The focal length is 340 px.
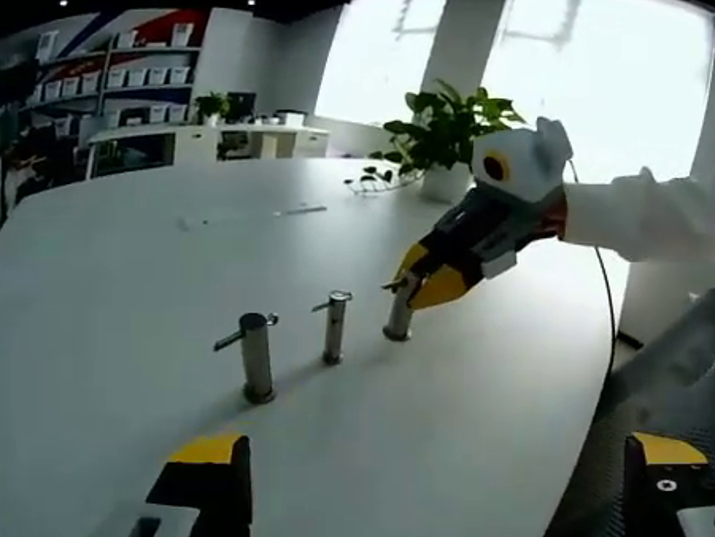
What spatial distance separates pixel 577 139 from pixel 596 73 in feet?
1.89

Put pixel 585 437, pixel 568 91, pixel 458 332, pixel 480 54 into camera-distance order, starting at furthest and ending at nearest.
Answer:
pixel 480 54
pixel 568 91
pixel 458 332
pixel 585 437

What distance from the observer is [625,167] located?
5.644 ft

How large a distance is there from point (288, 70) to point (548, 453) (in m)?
5.45

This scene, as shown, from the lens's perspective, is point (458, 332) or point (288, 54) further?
point (288, 54)

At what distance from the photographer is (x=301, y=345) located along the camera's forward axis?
0.29 m

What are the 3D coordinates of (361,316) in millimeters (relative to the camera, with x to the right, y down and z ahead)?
(4, 50, 346)

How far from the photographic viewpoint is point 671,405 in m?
0.18

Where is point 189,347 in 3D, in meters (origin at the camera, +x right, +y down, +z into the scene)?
(-0.151, 0.064, 0.265)

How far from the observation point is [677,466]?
50 mm

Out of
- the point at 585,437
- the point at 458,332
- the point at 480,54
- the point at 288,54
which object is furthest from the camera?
the point at 288,54

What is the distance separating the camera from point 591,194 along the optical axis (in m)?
0.26

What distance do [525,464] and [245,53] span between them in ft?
19.14

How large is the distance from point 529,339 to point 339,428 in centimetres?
25.3

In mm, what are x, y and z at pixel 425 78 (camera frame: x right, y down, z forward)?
(538, -1797, 2765)

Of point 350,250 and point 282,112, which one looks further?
point 282,112

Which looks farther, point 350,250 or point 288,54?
point 288,54

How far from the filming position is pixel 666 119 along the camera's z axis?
1.40m

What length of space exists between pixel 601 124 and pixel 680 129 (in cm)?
62.1

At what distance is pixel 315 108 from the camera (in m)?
4.11

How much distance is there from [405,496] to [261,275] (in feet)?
0.97

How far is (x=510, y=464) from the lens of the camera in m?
0.19

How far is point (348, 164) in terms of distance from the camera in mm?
1267
